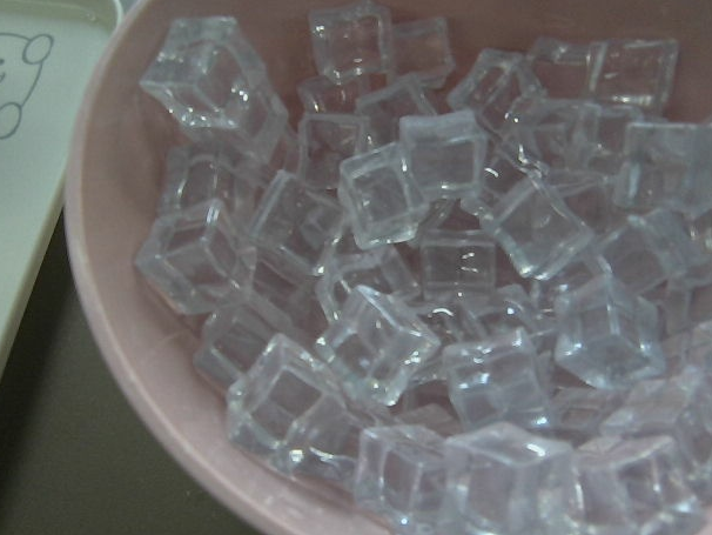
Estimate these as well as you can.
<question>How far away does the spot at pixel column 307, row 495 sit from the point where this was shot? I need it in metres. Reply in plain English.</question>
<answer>0.129 metres, roughly.</answer>
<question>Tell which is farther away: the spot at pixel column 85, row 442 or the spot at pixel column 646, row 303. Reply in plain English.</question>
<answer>Looks like the spot at pixel column 85, row 442.</answer>
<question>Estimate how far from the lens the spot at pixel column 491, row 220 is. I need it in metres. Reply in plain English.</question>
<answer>0.180 metres.</answer>
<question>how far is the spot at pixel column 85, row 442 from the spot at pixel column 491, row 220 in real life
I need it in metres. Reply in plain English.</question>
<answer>About 0.160 metres.</answer>
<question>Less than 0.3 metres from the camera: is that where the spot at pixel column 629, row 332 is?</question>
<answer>yep</answer>
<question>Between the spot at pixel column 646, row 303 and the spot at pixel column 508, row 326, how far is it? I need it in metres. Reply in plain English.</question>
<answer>Looks like 0.040 metres.</answer>
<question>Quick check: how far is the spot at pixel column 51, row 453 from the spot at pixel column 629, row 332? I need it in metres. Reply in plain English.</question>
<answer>Straight line: 0.191 metres.</answer>
